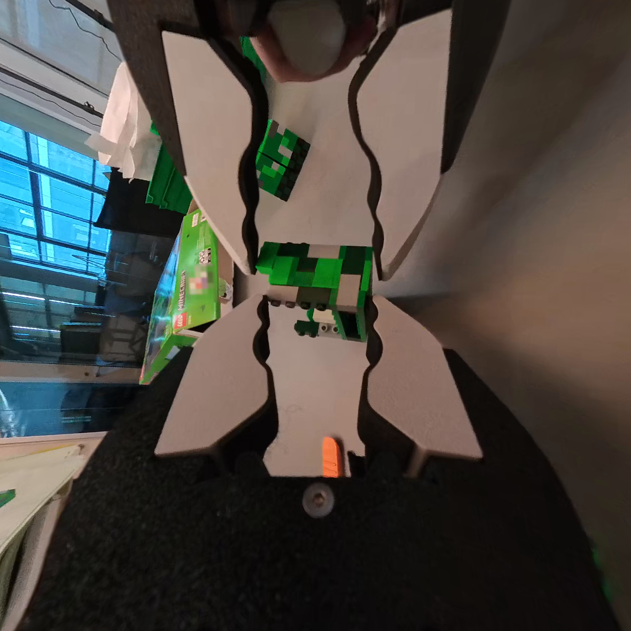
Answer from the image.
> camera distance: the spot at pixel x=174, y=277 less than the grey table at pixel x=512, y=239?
no
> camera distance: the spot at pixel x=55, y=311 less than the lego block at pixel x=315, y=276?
no
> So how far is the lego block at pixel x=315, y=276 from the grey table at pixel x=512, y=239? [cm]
roughly 9.5 cm
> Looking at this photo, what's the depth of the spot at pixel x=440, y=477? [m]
About 0.057 m from the camera.
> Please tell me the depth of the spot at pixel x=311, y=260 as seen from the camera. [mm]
Somewhere near 133 mm.
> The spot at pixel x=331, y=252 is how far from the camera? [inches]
It's 5.2 in away.
